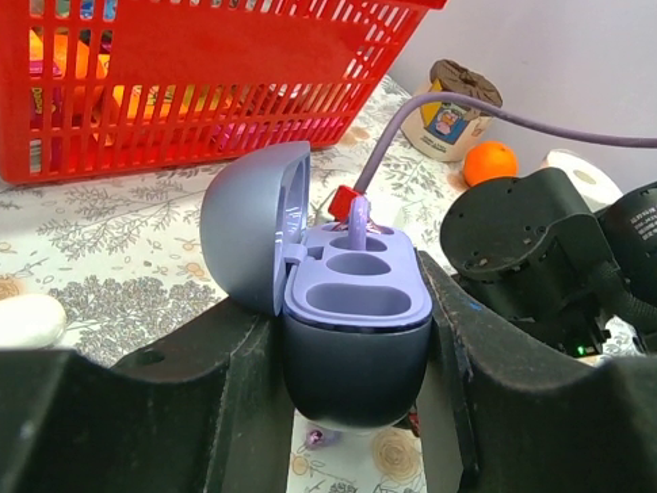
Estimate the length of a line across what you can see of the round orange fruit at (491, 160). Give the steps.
Real size ≈ 7.2 cm
Endpoints: (464, 166), (514, 156)
Size in pixels = √((514 − 464)² + (166 − 156)²) = 51 px
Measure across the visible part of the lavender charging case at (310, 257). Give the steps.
Real size ≈ 5.6 cm
Endpoints: (245, 155), (409, 411)
Size in pixels = √((409 − 245)² + (411 − 155)²) = 304 px
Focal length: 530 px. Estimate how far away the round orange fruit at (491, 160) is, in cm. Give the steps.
Distance = focal length × real size / size in pixels = 530 × 7.2 / 51 = 74.8 cm
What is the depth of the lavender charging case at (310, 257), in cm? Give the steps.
Distance = focal length × real size / size in pixels = 530 × 5.6 / 304 = 9.8 cm
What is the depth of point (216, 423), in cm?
6.1
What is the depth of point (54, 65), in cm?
37.2
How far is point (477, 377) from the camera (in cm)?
6.9
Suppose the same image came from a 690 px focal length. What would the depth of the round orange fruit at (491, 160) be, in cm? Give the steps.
Distance = focal length × real size / size in pixels = 690 × 7.2 / 51 = 97.4 cm
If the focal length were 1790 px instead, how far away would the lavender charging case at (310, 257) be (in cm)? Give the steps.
Distance = focal length × real size / size in pixels = 1790 × 5.6 / 304 = 33.0 cm
